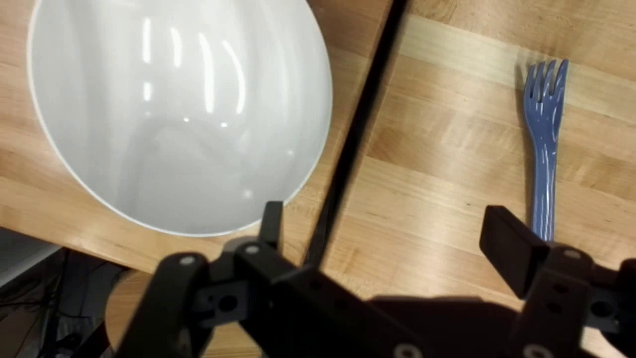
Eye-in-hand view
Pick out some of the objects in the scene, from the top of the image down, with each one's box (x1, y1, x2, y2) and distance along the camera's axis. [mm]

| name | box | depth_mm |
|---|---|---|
| white bowl | [27, 0, 332, 236] | 270 |
| blue plastic fork | [523, 59, 569, 242] | 261 |

